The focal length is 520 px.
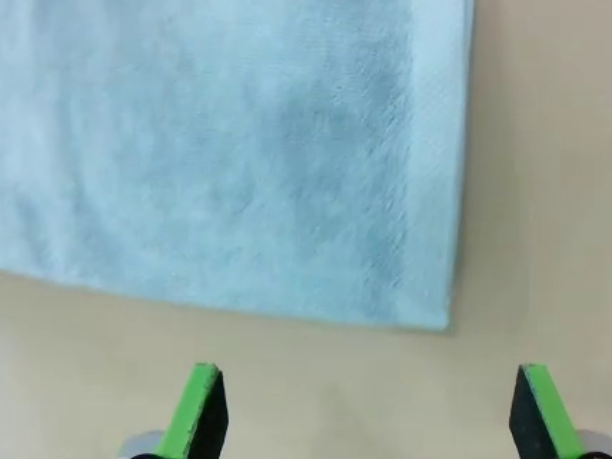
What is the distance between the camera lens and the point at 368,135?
0.624 feet

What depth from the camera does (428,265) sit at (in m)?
0.201

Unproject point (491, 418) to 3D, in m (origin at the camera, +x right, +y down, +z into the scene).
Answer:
(0.084, 0.088, 0.218)

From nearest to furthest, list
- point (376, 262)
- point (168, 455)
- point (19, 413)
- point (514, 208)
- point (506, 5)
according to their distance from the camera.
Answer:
point (168, 455) < point (506, 5) < point (514, 208) < point (376, 262) < point (19, 413)

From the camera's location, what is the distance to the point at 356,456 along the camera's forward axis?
24.6 cm

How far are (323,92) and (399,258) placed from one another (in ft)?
0.233

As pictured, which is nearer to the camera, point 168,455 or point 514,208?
point 168,455

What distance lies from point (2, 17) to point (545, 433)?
0.937 ft

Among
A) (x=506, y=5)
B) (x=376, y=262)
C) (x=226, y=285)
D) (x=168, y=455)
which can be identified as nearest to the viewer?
(x=168, y=455)

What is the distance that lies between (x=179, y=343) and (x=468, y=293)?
0.142m

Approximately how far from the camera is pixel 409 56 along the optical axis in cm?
17.6

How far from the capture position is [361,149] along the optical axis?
0.631 feet

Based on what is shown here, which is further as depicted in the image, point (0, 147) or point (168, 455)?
point (0, 147)

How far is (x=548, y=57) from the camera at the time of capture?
0.165 metres

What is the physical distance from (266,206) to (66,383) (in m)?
0.187

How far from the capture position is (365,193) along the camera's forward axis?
0.649ft

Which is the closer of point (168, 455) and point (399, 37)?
point (168, 455)

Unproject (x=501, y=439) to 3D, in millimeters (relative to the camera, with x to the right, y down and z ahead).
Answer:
(92, 101, 221)

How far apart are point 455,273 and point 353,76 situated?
3.42 inches

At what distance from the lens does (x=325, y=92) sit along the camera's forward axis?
0.619 ft

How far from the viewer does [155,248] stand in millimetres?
232

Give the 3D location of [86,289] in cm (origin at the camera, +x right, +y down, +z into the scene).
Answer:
(-11.7, 3.1, 25.7)

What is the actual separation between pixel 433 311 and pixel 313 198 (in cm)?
6.8
